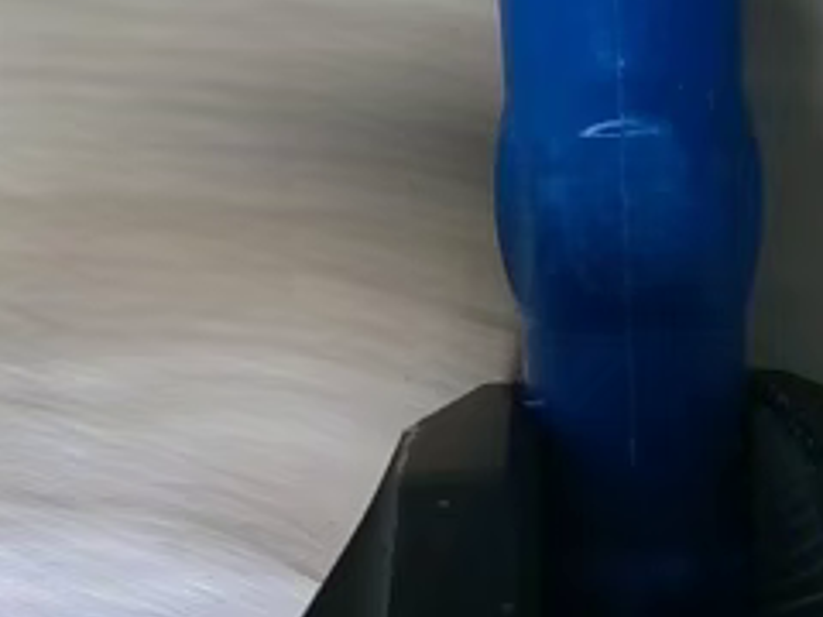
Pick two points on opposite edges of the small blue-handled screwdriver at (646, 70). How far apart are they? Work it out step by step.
Actual size ≈ 1.6 cm
Edges: (505, 70), (738, 70)
Size in the image = 738 - 505 = 233 px
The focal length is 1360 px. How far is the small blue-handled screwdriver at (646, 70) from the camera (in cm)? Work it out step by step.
Distance from the camera = focal length × actual size / size in the image = 1360 × 1.6 / 233 = 9.3 cm
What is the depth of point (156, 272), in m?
0.114
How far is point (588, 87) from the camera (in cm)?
9.0
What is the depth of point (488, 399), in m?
0.091
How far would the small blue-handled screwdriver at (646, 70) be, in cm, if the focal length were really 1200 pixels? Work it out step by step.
Distance from the camera = focal length × actual size / size in the image = 1200 × 1.6 / 233 = 8.2 cm
